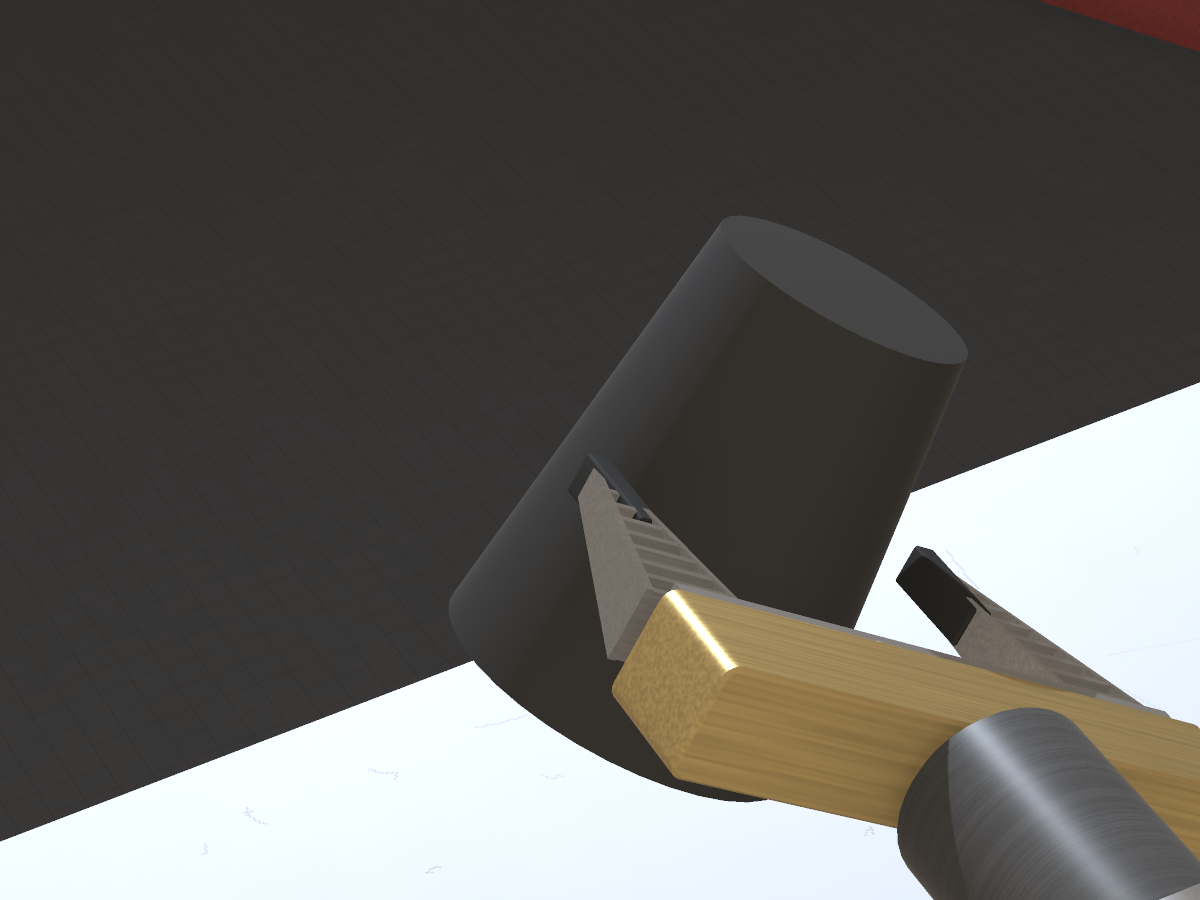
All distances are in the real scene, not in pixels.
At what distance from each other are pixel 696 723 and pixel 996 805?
0.058 m

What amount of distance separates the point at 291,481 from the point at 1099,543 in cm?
149.8

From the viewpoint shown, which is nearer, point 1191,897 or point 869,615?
point 1191,897

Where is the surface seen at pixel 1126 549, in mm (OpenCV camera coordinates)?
(172, 32, 1245)

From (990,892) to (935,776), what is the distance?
1.13 inches

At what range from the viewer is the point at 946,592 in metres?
0.820

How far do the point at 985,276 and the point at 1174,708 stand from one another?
1.677 metres

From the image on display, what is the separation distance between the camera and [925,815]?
0.713 meters

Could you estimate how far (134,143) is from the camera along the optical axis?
121.04 inches

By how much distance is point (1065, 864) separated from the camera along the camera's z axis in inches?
26.97

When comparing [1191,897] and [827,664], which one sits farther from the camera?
[827,664]

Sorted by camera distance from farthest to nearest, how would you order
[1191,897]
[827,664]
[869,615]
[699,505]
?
[869,615]
[699,505]
[827,664]
[1191,897]

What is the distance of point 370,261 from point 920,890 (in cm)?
183.1

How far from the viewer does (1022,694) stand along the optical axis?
2.468 ft

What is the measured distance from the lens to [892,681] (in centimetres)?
72.2

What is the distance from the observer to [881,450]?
0.787 m

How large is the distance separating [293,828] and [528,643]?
38.2 centimetres

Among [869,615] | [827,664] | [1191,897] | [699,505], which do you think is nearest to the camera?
[1191,897]

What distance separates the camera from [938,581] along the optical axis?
32.40 inches

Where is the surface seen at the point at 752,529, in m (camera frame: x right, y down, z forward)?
(0.031, 0.016, 0.784)

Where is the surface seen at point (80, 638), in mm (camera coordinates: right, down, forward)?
(-350, 127, 2573)

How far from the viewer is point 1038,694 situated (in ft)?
2.483
